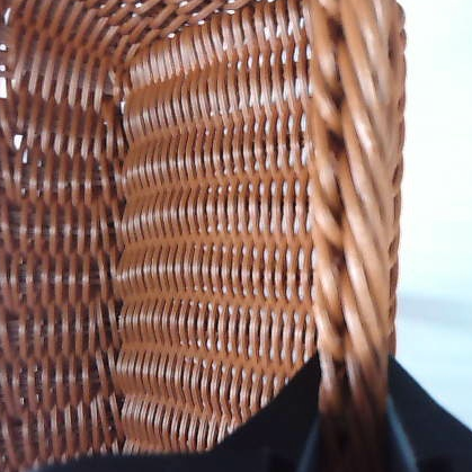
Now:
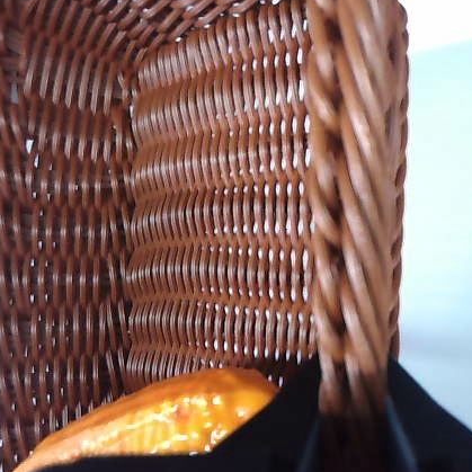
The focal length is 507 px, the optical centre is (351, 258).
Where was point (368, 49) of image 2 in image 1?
moved
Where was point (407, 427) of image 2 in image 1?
on the gripper
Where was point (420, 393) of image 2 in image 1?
on the gripper
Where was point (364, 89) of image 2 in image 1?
moved
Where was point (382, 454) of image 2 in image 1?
on the gripper
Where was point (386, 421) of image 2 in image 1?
on the gripper
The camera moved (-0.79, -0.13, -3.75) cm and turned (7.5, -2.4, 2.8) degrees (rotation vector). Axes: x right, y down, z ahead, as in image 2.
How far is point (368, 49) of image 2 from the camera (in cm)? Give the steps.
Same point in image 1: it moved, so can't triangulate
Depth by eye ≈ 9.6 cm
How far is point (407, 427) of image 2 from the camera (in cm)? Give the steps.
Same point in image 1: it moves with the camera, so can't triangulate
Depth by eye ≈ 8.9 cm
